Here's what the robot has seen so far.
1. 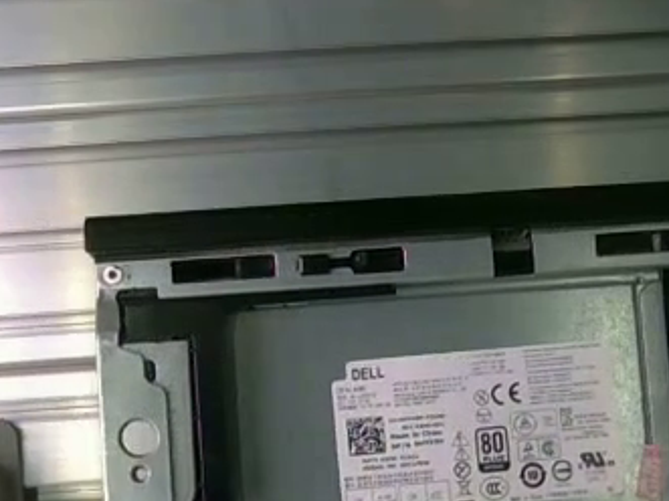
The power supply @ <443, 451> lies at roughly 214 millimeters from the camera.
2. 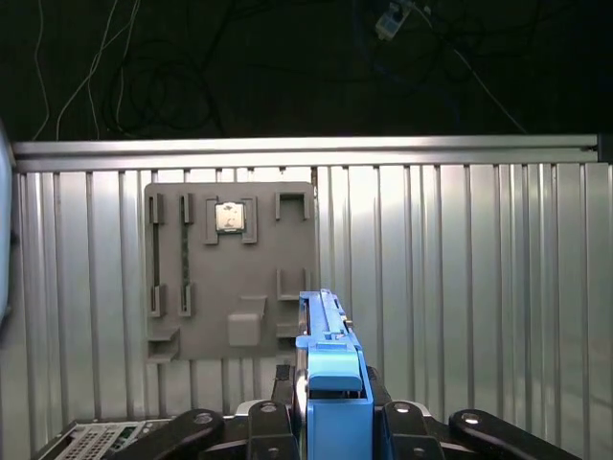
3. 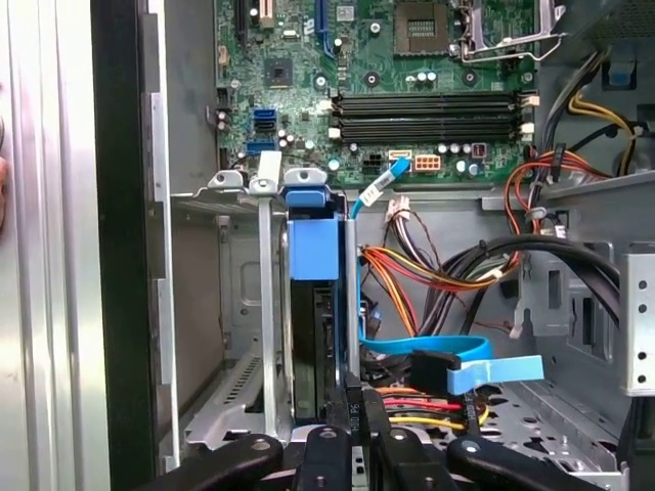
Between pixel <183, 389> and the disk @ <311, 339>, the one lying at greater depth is pixel <183, 389>.
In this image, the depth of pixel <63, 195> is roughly 338 millimeters.
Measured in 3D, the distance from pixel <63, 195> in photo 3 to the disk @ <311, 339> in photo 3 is 280 millimeters.
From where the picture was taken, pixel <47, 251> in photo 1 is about 369 millimeters away.
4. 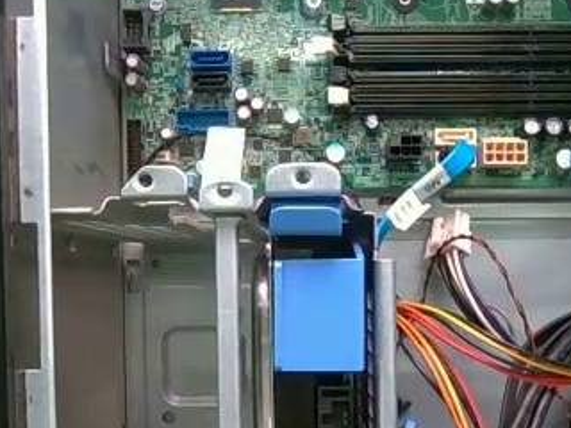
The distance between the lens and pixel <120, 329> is 308 millimeters.
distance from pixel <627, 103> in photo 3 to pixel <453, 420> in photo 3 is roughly 306 millimeters
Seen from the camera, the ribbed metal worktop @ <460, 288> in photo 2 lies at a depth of 493 millimeters.
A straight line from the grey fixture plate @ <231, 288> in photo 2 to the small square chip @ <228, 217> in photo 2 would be 89 millimeters long.
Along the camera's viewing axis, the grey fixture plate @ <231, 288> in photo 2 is 469 millimeters out.
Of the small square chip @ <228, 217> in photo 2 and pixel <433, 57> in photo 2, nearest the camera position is the small square chip @ <228, 217> in photo 2.
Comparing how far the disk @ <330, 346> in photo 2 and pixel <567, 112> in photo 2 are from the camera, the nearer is the disk @ <330, 346> in photo 2.
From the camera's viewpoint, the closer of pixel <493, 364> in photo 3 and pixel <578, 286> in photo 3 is pixel <493, 364> in photo 3.
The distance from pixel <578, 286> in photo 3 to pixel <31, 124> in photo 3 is 470 millimeters.
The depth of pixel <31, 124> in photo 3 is 336 millimeters.
